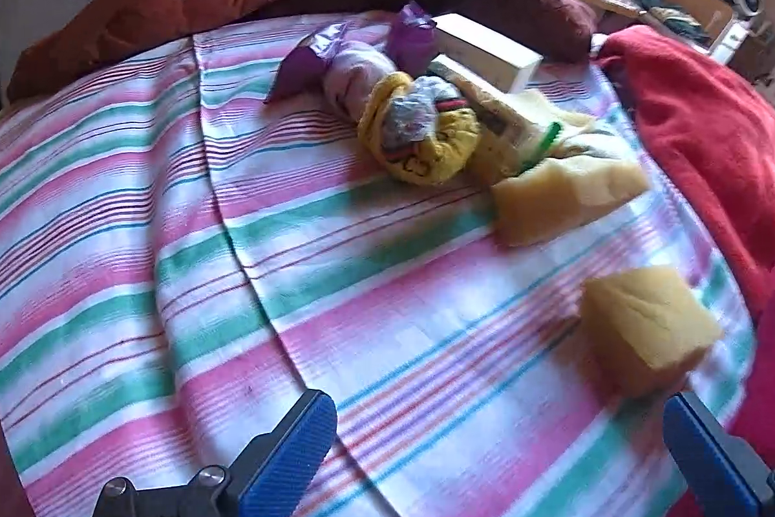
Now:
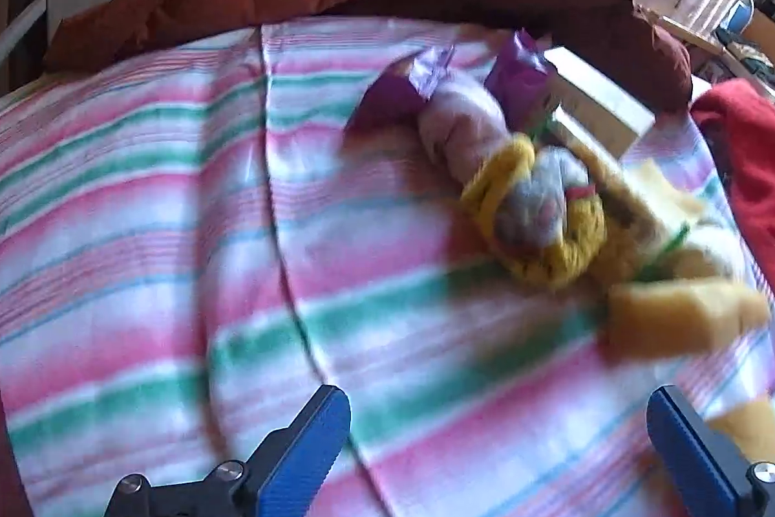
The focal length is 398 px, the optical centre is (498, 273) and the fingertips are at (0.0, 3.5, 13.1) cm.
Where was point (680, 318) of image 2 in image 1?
[550, 188]
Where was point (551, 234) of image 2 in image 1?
[421, 134]
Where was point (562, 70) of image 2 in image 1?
[447, 27]
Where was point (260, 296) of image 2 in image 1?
[196, 220]
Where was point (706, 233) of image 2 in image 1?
[591, 138]
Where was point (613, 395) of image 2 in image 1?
[507, 274]
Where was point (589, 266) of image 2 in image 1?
[467, 164]
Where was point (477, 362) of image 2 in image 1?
[375, 249]
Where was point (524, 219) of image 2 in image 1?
[399, 129]
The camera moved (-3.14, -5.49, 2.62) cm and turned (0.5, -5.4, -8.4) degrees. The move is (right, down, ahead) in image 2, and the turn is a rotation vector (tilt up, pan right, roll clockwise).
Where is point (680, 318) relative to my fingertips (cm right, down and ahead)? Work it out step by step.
Match in image 1: (550, 188)
Lens distortion: small
Without the rotation = (550, 188) rotated by (-0.5, 5.4, 8.4) degrees = (600, 202)
Disparity in y = 202 - 318 = -116 px
Pixels from centre = 202 - 273 = -71 px
Depth = (focal length * move down - pixels from centre * move ahead) / disparity = (398 * (-5.49) - (-71) * 2.62) / (-116) = (-2185.02 - (-186.02)) / (-116) = -1999 / (-116) = 17.2 cm
Right of the camera: about 8.6 cm
Down from the camera: about 2.1 cm
Offset = (right, down, depth) - fingertips = (8.6, 2.1, 17.2) - (0.0, 3.5, 13.1) = (8.6, -1.4, 4.1) cm
Is that point where the fingertips would close? no
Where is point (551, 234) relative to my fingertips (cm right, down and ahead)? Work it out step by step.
Match in image 1: (421, 134)
Lens distortion: too large to triangulate
Depth by eye: about 16.4 cm
Right of the camera = (x - centre x) * depth / focal length = (551 - 498) * 16.4 / 398 = 2.2 cm
Down from the camera = (y - centre y) * depth / focal length = (234 - 273) * 16.4 / 398 = -1.6 cm
Offset = (right, down, depth) - fingertips = (2.2, -1.6, 16.4) - (0.0, 3.5, 13.1) = (2.2, -5.1, 3.3) cm
Is that point where the fingertips would close? no
